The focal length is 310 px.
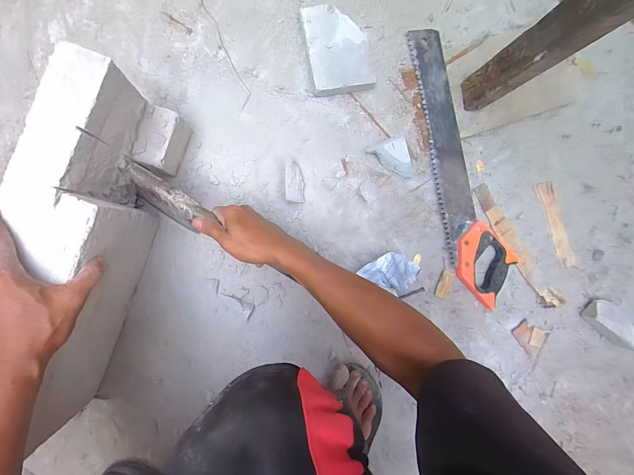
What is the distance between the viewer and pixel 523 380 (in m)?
0.640

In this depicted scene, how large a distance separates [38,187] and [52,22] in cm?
39.1

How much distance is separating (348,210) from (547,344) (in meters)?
0.509

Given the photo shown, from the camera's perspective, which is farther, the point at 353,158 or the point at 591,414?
the point at 591,414

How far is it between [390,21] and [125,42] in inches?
19.57

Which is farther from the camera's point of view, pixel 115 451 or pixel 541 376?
pixel 541 376

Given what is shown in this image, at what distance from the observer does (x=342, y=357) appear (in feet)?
1.893

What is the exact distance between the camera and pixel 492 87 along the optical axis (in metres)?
0.542

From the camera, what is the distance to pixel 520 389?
635mm

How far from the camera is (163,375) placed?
546 millimetres

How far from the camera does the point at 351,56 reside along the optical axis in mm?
566

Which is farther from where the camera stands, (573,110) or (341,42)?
(573,110)

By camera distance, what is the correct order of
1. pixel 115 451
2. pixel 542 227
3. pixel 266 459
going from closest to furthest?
pixel 266 459
pixel 115 451
pixel 542 227

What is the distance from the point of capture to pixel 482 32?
641 millimetres

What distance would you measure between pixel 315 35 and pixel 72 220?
492 millimetres

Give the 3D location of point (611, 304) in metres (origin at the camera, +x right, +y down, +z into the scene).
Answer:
(0.632, 0.143, 0.659)

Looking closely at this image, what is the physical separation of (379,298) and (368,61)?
45.7cm

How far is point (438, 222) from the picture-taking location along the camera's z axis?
613mm

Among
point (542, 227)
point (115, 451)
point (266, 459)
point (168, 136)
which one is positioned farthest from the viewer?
point (542, 227)

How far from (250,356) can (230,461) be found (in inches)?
14.67

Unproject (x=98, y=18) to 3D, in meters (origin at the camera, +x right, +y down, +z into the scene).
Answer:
(-0.382, -0.382, 0.535)

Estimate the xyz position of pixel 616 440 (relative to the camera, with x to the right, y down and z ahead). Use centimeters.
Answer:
(66.3, 44.9, 68.0)

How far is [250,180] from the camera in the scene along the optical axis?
1.851 feet
